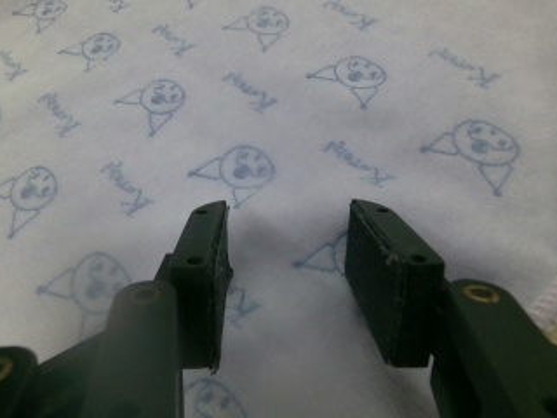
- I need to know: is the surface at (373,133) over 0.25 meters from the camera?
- No
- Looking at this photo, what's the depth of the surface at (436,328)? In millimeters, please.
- About 73 millimeters
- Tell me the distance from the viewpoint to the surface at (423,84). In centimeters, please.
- About 16.6 centimeters
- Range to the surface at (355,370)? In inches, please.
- About 3.8 inches
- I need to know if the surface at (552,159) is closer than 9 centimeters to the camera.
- No
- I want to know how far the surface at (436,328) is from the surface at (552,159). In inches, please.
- About 3.7 inches
